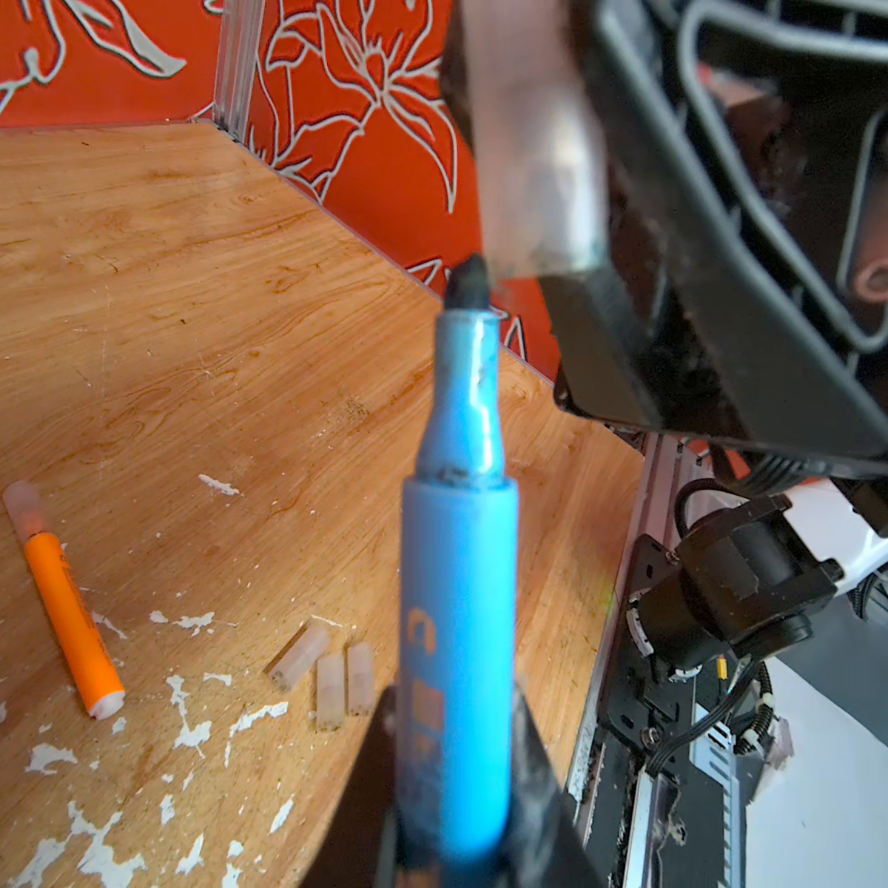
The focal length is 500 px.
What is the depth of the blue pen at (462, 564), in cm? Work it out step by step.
True span ≈ 1.4 cm
Edge pixels: (401, 563), (516, 566)
Apparent span = sqrt((516 - 401)^2 + (566 - 563)^2) = 115 px
Distance from the camera = focal length * true span / apparent span = 500 * 1.4 / 115 = 6.1 cm
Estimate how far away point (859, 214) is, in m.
0.08
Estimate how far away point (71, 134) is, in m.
0.53
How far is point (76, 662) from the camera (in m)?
0.24
